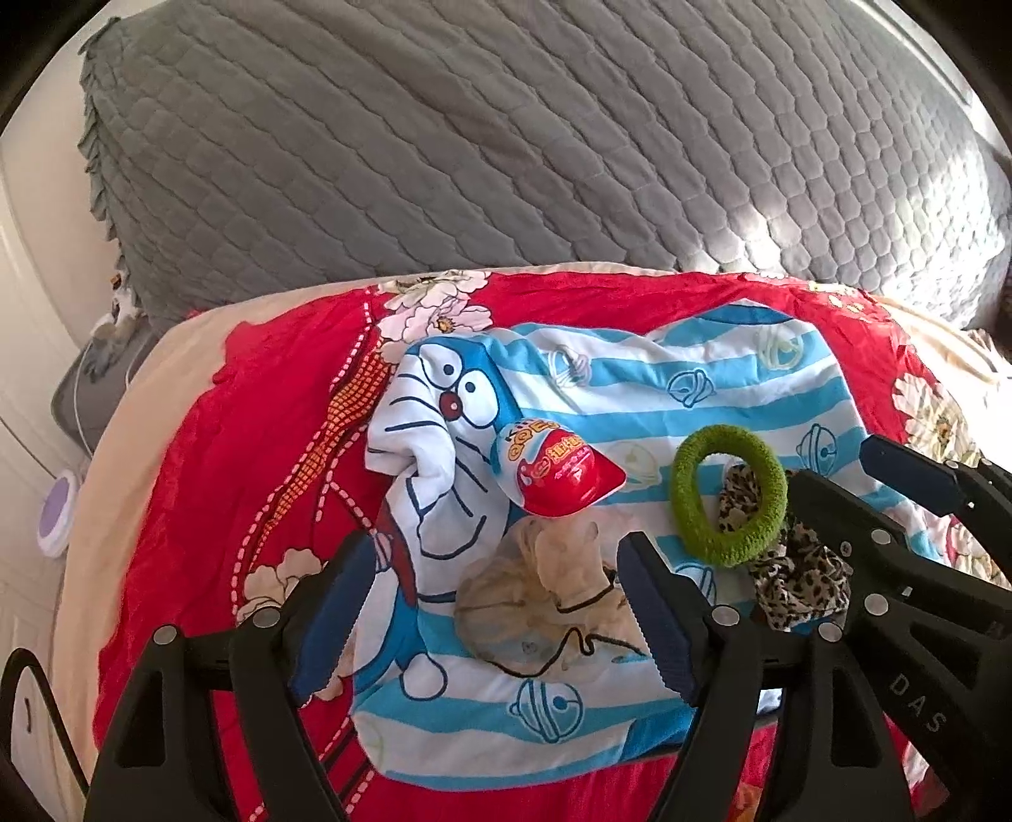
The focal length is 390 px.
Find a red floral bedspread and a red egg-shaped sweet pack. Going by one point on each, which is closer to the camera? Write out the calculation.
Red floral bedspread: at (209, 481), depth ≈ 21.9 cm
Red egg-shaped sweet pack: at (557, 472), depth ≈ 18.1 cm
Compare the depths: 18.1 < 21.9
Closer to the camera: red egg-shaped sweet pack
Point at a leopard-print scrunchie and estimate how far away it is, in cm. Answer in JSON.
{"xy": [797, 582], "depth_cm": 14.9}
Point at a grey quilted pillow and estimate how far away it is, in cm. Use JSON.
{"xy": [538, 140], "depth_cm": 31.2}
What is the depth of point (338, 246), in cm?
38.3
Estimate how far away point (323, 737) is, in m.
0.141
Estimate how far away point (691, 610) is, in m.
0.073
